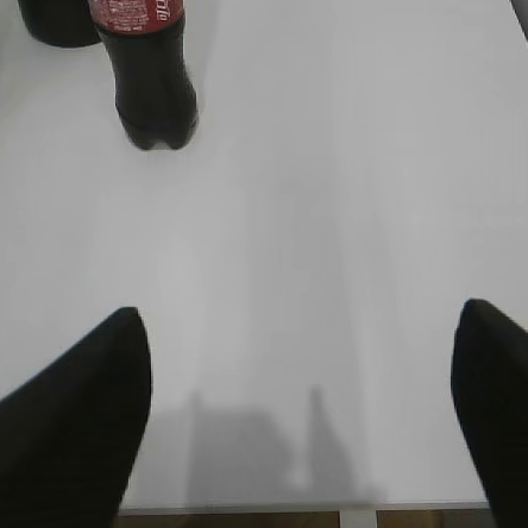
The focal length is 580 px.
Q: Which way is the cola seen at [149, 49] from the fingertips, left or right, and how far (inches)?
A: left by 3.8
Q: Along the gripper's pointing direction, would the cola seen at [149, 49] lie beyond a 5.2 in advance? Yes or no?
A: Yes
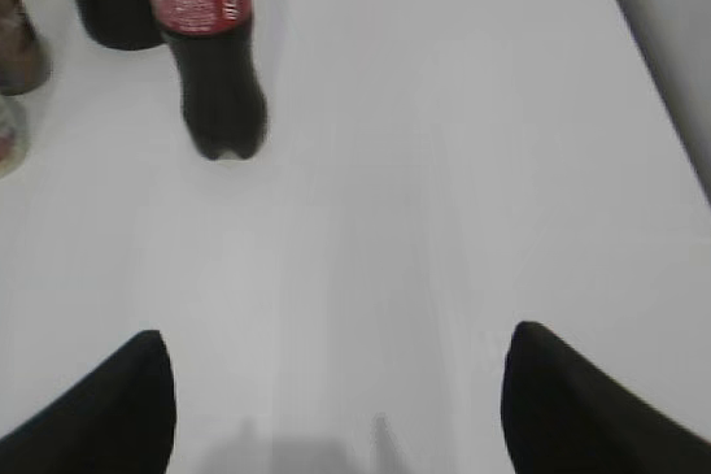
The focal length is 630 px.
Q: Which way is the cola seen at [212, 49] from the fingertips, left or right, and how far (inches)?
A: left by 2.9
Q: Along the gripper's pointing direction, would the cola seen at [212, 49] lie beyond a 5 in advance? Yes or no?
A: Yes
